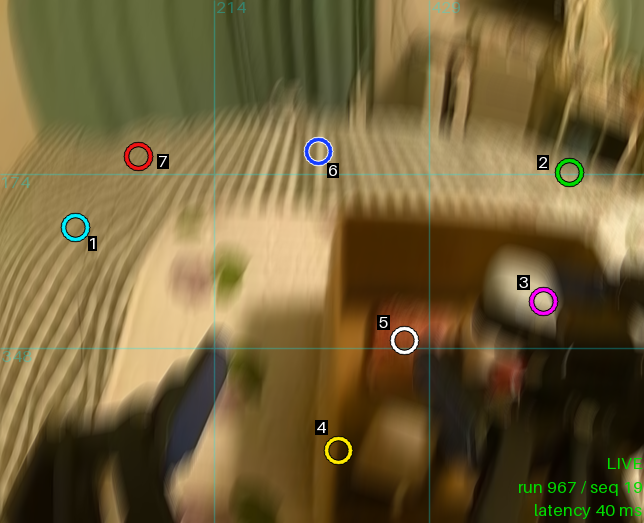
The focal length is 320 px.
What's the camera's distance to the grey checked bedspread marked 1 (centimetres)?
About 26.4 cm.
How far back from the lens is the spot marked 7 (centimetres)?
About 43.8 cm.
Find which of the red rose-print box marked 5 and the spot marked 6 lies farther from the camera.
The spot marked 6.
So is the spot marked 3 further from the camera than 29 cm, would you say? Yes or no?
No.
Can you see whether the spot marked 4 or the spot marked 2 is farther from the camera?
The spot marked 2.
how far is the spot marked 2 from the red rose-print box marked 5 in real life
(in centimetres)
About 46.2 cm.
